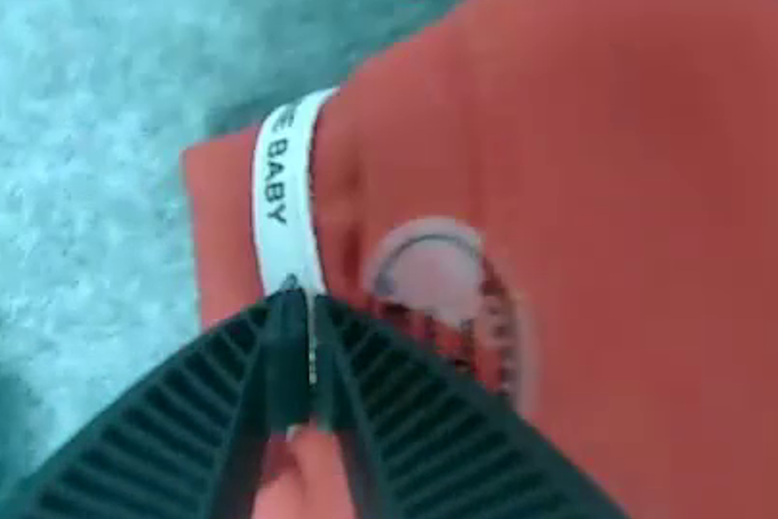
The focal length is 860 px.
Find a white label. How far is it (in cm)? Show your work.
Pixel: (283, 187)
Edge pixels: (284, 284), (296, 100)
Size in pixels = √((296 − 284)² + (284 − 100)²) = 184 px
Physical size ≈ 2.7 cm
Depth = focal length × physical size / size in pixels = 860 × 2.7 / 184 = 12.6 cm
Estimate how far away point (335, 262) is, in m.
0.120
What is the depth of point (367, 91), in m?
0.121
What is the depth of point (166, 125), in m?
0.148
